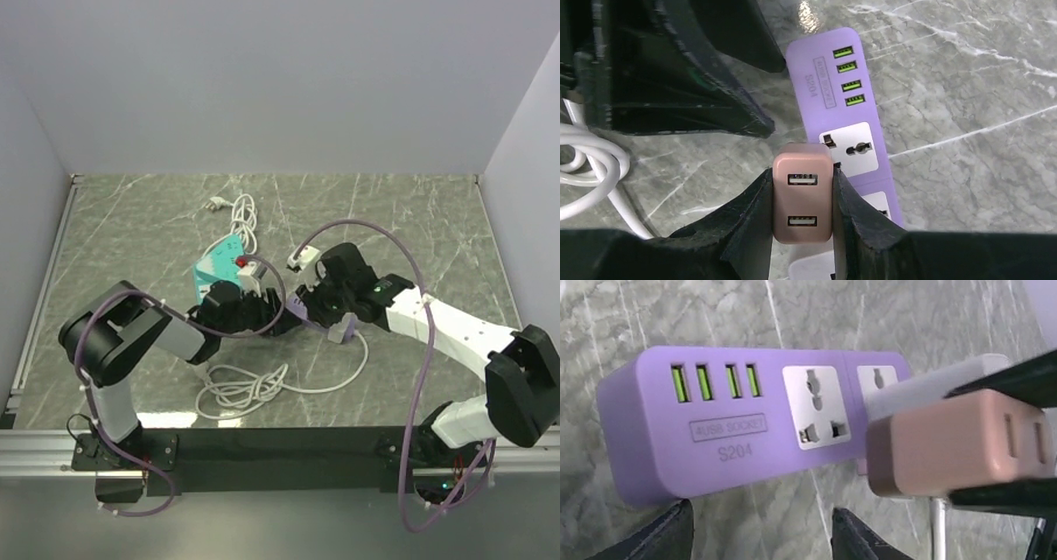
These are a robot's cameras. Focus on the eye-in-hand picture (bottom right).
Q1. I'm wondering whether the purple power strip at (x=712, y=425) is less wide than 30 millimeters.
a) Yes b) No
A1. b

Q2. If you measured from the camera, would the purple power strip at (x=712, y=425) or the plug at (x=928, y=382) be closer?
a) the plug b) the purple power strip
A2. b

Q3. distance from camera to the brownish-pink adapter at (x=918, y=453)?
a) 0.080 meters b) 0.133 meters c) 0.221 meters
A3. b

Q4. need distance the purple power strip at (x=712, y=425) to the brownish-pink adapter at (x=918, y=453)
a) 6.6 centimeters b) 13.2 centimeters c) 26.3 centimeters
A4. a

